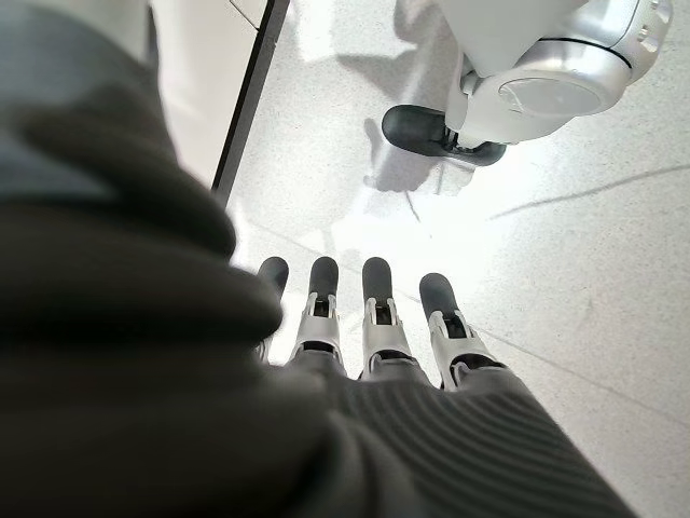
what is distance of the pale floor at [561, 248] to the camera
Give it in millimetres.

501 millimetres

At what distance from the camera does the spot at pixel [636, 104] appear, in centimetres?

45.2 centimetres

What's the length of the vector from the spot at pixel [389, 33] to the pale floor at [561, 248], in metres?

0.438 metres

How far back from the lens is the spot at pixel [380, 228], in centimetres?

56.4 centimetres

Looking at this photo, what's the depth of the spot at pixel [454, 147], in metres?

0.478 metres

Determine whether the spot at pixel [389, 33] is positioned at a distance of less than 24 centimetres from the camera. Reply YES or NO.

NO

